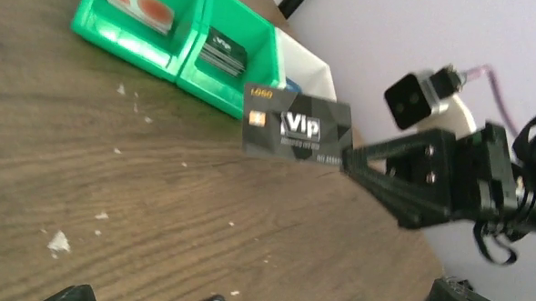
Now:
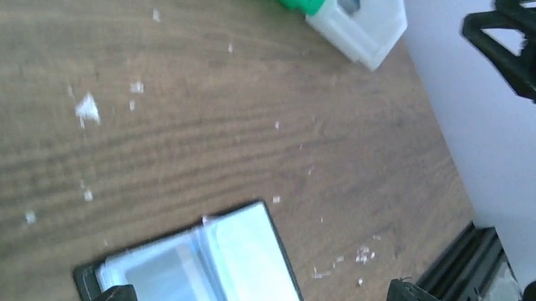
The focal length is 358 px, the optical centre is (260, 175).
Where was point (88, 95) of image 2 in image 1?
[59, 231]
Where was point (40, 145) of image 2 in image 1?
[18, 282]
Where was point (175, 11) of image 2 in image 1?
[133, 143]
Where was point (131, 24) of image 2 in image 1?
[96, 162]
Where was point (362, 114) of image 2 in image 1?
[315, 196]
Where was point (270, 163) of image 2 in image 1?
[227, 259]
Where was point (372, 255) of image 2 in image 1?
out of view
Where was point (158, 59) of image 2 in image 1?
[120, 187]
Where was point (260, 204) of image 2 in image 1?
[218, 300]
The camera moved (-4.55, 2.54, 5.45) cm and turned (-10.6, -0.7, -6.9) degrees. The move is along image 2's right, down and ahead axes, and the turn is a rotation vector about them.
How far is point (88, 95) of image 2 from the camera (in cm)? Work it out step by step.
Same point in image 1: (59, 231)
Lens distortion: small
With the camera's turn undone = (59, 231) rotated by (10.6, 0.7, 6.9) degrees = (65, 140)
Disparity in y = 140 − 95 = 45 px
Pixels from centre = 140 − 175 = -35 px
Depth = (focal length × move down − pixels from centre × move ahead) / disparity = (358 × 2.54 − (-35) × 5.45) / 45 = (909.32 − (-190.75)) / 45 = 1100.07 / 45 = 24.4 cm
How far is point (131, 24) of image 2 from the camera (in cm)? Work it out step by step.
Same point in image 1: (96, 162)
Lens distortion: small
With the camera's turn undone = (96, 162) rotated by (10.6, 0.7, 6.9) degrees = (103, 75)
Disparity in y = 75 − 24 = 51 px
Pixels from centre = 75 − 175 = -100 px
Depth = (focal length × move down − pixels from centre × move ahead) / disparity = (358 × 2.54 − (-100) × 5.45) / 51 = (909.32 − (-545)) / 51 = 1454.32 / 51 = 28.5 cm
